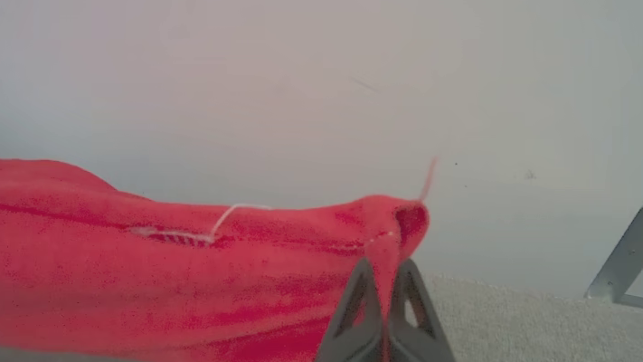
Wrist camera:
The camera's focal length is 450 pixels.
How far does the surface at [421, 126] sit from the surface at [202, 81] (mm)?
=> 193 millimeters
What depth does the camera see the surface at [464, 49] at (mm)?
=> 319 millimeters
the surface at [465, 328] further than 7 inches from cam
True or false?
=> true
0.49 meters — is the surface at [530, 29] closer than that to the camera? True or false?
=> true
